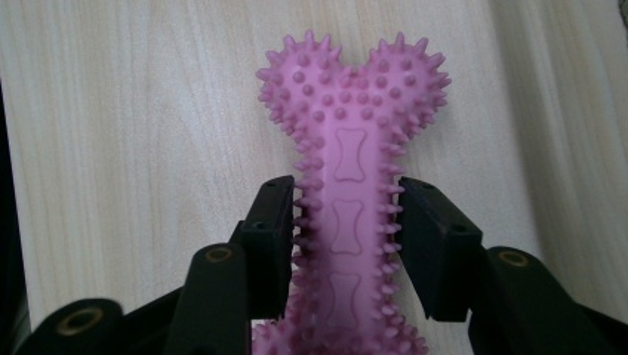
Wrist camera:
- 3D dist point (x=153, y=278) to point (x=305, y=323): 3.0 in.
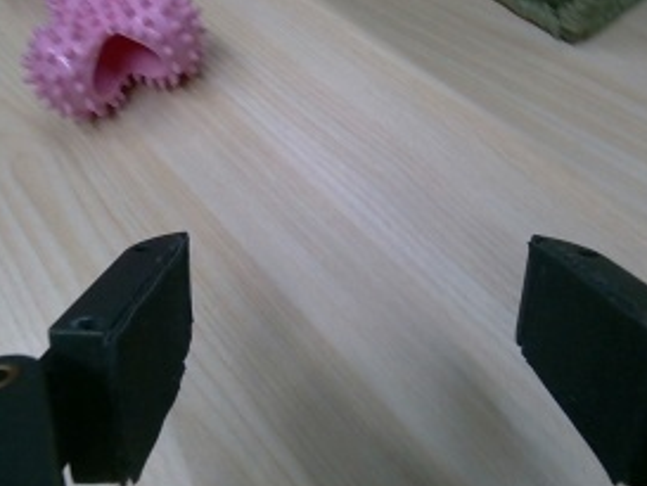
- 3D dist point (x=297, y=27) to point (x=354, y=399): 5.2 in.
